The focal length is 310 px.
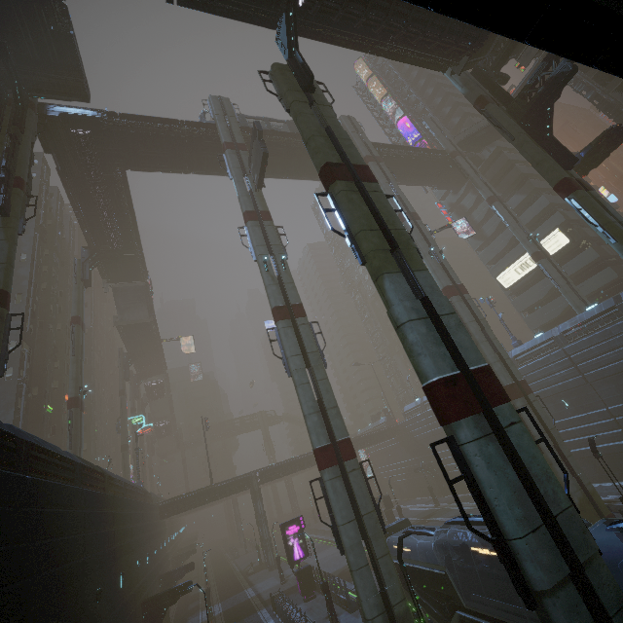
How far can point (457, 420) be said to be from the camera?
7777mm

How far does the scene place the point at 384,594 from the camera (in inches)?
551

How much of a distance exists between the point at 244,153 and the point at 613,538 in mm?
32774

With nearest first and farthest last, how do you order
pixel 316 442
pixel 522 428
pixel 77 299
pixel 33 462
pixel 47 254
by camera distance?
pixel 522 428 < pixel 33 462 < pixel 316 442 < pixel 77 299 < pixel 47 254

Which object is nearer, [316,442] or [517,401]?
[316,442]

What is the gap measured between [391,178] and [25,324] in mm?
42889

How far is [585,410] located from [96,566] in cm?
3948

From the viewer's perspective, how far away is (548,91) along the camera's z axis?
1920 cm

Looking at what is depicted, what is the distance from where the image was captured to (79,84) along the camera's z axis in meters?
24.4

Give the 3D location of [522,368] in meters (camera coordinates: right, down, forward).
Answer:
(23.34, 6.31, 34.50)

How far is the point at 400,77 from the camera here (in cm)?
5772

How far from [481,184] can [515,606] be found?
135 ft

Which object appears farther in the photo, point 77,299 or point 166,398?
point 166,398

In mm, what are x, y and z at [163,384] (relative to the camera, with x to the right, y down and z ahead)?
(-33419, 16326, 70125)

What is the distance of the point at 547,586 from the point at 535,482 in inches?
77.2

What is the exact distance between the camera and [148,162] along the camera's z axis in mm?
31875

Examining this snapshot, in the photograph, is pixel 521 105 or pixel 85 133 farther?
pixel 85 133

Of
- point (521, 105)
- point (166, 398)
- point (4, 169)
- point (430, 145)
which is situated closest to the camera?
point (4, 169)

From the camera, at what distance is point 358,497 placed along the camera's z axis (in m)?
15.9

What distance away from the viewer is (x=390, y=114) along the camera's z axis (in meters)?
62.6

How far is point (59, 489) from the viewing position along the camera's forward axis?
1218 centimetres

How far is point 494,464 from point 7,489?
13068mm

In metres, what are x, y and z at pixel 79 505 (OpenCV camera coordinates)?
(-10.43, 8.73, 14.00)
